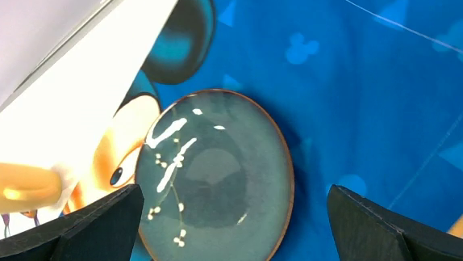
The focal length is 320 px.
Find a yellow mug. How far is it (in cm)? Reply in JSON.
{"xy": [8, 187], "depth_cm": 45.3}
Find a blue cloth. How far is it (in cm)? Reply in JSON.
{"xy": [365, 56], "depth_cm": 29.2}
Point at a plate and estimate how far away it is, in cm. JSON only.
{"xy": [214, 170], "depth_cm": 36.1}
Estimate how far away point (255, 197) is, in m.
0.327
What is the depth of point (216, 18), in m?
0.395
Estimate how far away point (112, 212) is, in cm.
11.4
